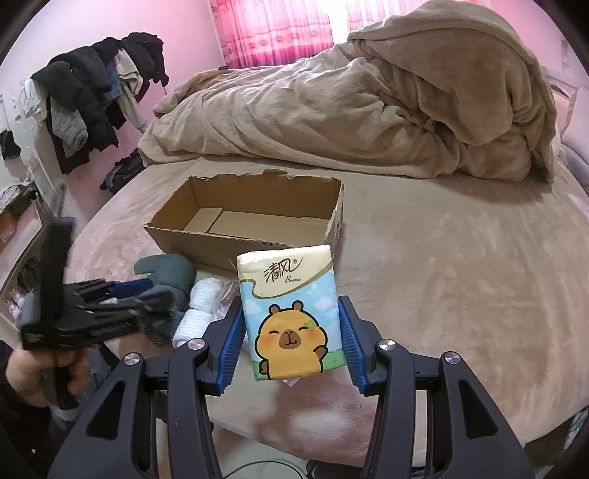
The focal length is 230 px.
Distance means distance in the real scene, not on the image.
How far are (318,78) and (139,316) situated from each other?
490 mm

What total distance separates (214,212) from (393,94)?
0.410 meters

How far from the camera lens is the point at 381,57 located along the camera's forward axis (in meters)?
0.337

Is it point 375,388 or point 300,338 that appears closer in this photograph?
point 375,388

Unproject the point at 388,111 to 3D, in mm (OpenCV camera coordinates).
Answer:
(177, -239, 350)

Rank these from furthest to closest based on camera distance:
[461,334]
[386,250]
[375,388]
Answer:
1. [386,250]
2. [461,334]
3. [375,388]

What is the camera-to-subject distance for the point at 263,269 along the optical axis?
10.5cm

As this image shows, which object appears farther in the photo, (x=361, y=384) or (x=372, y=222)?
(x=372, y=222)

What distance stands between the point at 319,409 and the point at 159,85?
2311 millimetres

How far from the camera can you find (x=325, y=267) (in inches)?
4.31

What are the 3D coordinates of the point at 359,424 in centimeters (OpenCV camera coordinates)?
(6.0, 16.9, 15.1)

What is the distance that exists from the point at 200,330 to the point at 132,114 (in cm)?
176.3

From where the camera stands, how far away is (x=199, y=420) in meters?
0.043

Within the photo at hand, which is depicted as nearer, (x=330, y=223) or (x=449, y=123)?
(x=330, y=223)

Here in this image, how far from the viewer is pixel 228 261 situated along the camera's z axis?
0.260 metres

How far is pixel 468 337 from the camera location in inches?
6.84

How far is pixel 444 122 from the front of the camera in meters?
0.317

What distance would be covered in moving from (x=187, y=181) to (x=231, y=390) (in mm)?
317

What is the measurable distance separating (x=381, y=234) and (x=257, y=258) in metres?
0.237

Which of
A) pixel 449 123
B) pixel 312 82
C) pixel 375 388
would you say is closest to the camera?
pixel 375 388

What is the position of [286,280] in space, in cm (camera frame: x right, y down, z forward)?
(-0.4, 1.9, 10.5)

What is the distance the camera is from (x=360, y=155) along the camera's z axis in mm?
408

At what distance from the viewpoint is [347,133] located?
15.10 inches
